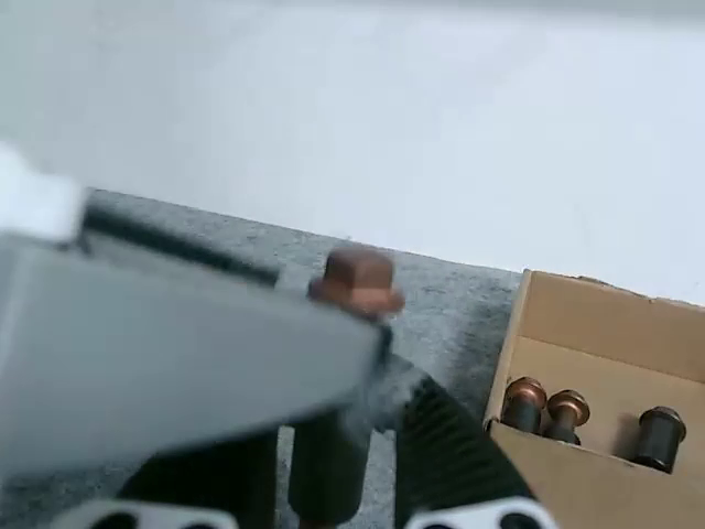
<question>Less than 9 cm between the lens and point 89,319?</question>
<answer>yes</answer>
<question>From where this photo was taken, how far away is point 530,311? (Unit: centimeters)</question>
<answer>Somewhere near 32.2 cm.</answer>
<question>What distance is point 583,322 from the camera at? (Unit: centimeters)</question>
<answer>Maybe 30.9 cm.</answer>
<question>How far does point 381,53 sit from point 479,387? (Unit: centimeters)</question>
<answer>Best guess: 28.4 cm.</answer>
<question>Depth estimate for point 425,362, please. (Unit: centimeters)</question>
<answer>It's about 30.6 cm away.</answer>
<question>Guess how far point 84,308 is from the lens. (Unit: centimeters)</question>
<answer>That's 6.1 cm.</answer>
